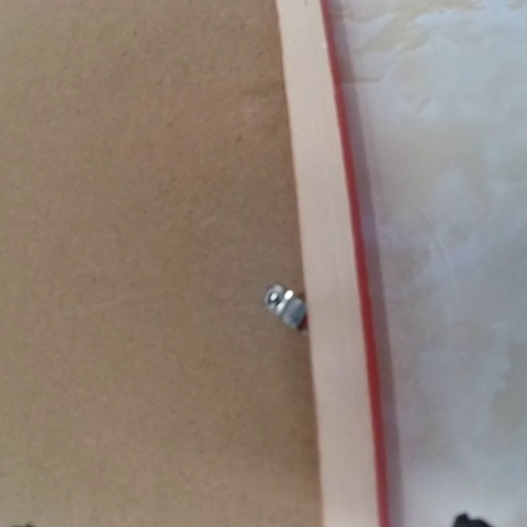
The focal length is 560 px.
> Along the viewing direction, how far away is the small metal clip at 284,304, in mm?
172
